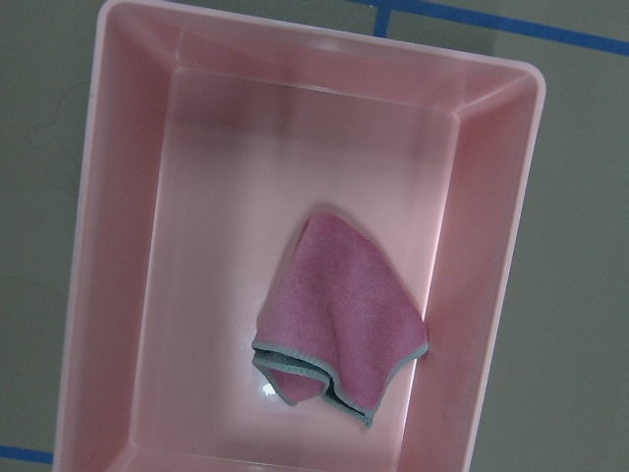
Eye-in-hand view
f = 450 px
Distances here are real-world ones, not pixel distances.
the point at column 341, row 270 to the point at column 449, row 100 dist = 146 mm.
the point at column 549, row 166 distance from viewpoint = 357 mm.
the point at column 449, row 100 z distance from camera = 325 mm.
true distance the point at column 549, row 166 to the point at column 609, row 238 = 77 mm.
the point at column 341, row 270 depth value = 344 mm.
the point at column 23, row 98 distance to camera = 339 mm.
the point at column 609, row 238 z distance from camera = 364 mm.
